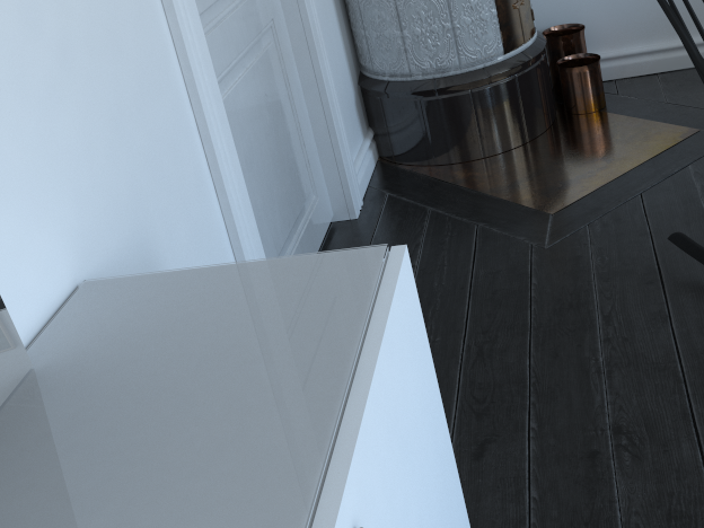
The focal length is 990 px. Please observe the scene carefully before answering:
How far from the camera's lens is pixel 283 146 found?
299 centimetres

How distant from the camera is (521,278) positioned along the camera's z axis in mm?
2847

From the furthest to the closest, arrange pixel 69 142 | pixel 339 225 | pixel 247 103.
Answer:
1. pixel 339 225
2. pixel 247 103
3. pixel 69 142

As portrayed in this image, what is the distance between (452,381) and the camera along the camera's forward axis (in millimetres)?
2490

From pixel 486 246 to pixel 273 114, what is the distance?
76cm

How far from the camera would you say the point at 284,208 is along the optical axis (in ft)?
9.66

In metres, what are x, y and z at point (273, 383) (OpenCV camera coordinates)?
(-0.79, 1.18, 10.38)

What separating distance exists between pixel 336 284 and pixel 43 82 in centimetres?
922

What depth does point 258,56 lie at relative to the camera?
9.38 feet

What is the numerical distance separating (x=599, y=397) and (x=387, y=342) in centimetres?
112

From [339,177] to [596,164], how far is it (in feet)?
2.91

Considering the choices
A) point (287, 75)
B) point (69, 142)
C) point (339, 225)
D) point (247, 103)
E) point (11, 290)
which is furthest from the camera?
point (339, 225)

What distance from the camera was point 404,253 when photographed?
151 cm

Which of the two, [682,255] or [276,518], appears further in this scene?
[276,518]

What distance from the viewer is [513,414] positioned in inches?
91.5

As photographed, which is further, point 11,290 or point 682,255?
point 682,255

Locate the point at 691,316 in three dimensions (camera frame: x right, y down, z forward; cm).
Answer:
(84, 13, 250)

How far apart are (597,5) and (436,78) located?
0.92 m

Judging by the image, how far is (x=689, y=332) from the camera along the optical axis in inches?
96.4

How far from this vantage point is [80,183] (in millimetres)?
1707

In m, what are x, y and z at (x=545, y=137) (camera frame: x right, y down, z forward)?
(0.73, -0.48, 3.72)

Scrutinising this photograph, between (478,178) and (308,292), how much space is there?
24.2ft

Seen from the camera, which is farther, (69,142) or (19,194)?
(69,142)
